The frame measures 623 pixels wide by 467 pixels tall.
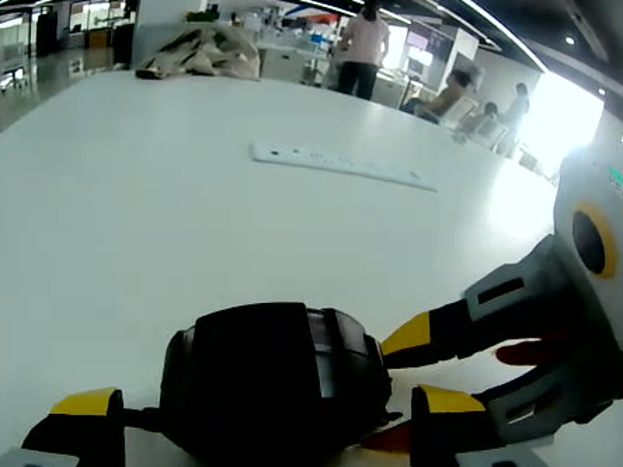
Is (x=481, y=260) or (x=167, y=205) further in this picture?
(x=481, y=260)

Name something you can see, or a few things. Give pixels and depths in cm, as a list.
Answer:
- black tape measure [270,382]: 7.0 cm

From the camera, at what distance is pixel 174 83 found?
58.8 centimetres

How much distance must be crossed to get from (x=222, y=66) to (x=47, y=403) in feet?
2.914

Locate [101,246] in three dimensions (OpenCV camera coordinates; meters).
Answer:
(-0.158, 0.008, 0.185)

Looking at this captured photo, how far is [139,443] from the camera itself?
3.93 inches

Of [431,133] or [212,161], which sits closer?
[212,161]

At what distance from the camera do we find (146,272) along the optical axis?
0.181 m

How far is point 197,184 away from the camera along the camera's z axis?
278 millimetres

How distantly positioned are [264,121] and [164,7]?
17.391 feet

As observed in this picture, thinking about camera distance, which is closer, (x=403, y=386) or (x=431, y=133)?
(x=403, y=386)

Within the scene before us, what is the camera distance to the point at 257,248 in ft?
0.759

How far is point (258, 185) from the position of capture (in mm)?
306

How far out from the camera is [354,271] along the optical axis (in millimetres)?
242

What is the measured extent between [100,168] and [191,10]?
536.6 cm

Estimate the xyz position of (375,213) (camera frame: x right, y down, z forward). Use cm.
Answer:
(7.1, -2.2, 32.7)

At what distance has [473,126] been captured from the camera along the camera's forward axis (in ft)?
10.037

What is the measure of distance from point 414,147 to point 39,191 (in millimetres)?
666
